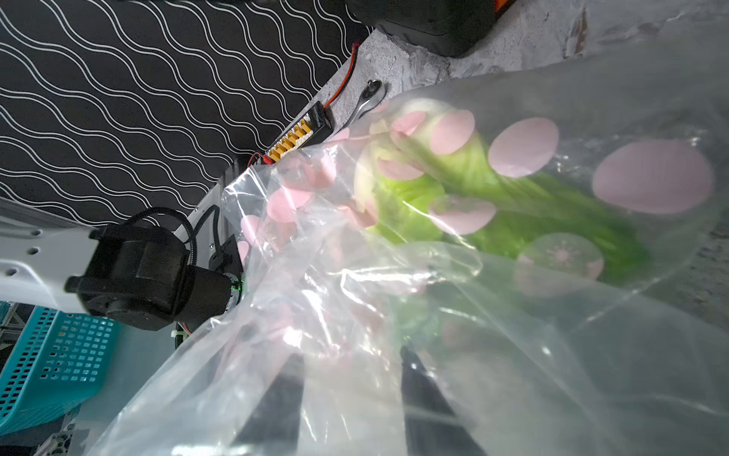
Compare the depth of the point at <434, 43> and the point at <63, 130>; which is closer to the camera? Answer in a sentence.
The point at <434, 43> is nearer the lens.
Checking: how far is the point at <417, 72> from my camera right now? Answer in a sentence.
It's roughly 31.2 cm from the lens.
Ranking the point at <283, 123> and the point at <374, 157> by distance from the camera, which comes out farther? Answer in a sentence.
The point at <283, 123> is further.
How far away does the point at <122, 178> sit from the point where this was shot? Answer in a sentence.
I'd say 47.6 cm.
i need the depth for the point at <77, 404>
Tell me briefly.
49.3 cm, roughly.
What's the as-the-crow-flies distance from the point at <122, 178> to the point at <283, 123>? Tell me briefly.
Best guess: 31.1 cm.
